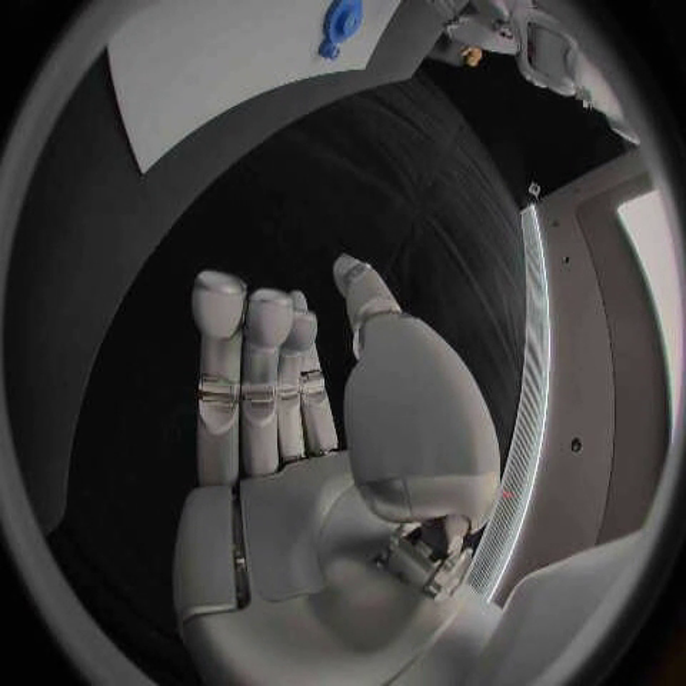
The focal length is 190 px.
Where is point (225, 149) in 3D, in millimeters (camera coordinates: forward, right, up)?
(154, -127, 176)

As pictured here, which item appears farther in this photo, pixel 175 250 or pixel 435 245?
pixel 435 245

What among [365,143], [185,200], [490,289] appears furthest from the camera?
[490,289]

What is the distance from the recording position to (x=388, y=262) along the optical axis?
0.764m

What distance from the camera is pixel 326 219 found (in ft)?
2.159

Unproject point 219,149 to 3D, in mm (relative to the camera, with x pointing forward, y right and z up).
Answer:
(147, -129, 170)

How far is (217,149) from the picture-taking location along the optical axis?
0.144 m

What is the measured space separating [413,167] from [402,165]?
0.090 metres

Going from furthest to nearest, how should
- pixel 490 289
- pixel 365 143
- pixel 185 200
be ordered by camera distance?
pixel 490 289 → pixel 365 143 → pixel 185 200

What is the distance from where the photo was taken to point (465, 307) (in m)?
0.932

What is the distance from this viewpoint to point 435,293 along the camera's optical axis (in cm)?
85.4

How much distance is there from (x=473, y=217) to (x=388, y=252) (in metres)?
0.899

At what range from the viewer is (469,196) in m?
1.065

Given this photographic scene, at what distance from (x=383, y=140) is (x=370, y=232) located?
52.9 cm

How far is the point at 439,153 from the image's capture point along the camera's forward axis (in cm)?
98.8

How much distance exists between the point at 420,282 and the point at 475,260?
563mm

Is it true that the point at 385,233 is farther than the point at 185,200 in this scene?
Yes

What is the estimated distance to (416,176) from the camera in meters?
0.871

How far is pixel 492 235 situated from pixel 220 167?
5.775 ft

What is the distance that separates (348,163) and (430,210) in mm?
498

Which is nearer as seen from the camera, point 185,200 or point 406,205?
point 185,200

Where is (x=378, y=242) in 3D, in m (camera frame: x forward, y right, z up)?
(0.748, 0.169, 0.335)

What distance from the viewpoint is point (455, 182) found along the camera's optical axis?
3.321 feet
